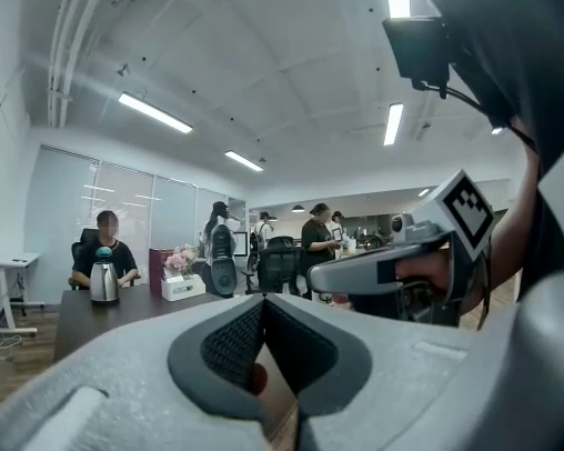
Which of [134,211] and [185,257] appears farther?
[134,211]

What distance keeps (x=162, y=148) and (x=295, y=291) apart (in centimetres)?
378.1

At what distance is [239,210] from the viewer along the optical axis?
544.1 cm

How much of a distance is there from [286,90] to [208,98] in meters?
1.539

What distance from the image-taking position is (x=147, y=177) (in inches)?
103.74

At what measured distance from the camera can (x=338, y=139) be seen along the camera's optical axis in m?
4.160

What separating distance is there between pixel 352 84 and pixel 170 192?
4.254 metres

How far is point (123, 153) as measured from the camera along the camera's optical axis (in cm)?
216.0

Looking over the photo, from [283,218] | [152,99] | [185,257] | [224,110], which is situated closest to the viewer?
[185,257]

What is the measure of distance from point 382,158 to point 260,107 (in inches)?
132.17

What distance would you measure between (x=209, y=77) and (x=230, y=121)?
129.1cm

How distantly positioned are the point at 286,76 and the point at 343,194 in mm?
3150

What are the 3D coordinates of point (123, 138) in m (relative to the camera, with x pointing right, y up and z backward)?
(-2.936, 1.596, -2.105)

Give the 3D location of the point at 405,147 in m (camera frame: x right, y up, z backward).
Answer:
(3.325, 1.995, -3.685)

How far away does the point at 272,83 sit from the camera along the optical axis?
2.433 meters

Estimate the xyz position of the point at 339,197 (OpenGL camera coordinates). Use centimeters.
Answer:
(157.2, 76.1, -447.4)

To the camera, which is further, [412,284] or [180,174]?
[180,174]

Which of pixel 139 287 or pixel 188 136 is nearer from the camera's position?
pixel 139 287

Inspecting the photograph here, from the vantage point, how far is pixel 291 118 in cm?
343.1

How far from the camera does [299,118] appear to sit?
3.424 meters

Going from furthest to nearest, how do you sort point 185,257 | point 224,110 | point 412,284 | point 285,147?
point 285,147 → point 224,110 → point 185,257 → point 412,284

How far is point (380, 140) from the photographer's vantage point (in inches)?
153.78

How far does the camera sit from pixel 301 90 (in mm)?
2621
